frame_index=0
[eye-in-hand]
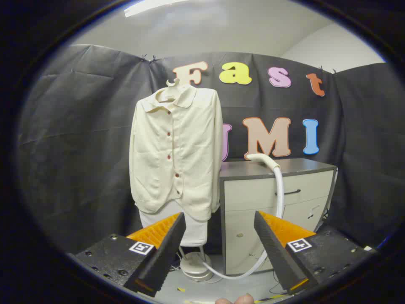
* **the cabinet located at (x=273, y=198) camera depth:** 451 mm
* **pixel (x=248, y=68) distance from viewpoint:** 804 mm
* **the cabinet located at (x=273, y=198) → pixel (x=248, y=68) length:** 991 mm
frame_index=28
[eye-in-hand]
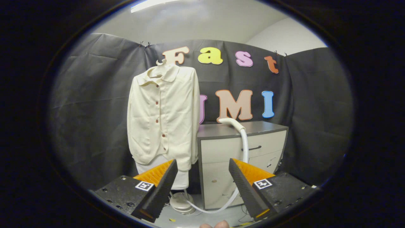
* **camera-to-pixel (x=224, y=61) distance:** 816 mm
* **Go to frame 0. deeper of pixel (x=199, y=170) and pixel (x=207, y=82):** pixel (x=207, y=82)
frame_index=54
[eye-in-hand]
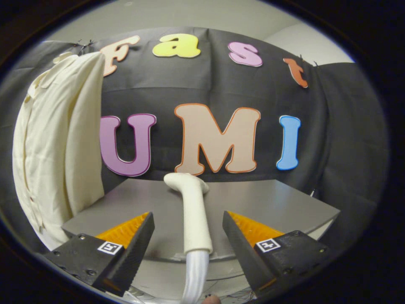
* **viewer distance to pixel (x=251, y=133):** 551 mm
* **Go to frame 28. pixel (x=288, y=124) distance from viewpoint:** 936 mm
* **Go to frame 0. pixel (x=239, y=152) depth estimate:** 870 mm
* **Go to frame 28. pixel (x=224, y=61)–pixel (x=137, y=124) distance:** 910 mm
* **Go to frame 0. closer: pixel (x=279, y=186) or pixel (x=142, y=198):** pixel (x=279, y=186)
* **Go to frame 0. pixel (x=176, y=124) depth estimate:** 542 mm
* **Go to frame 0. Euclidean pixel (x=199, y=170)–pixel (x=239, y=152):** 439 mm
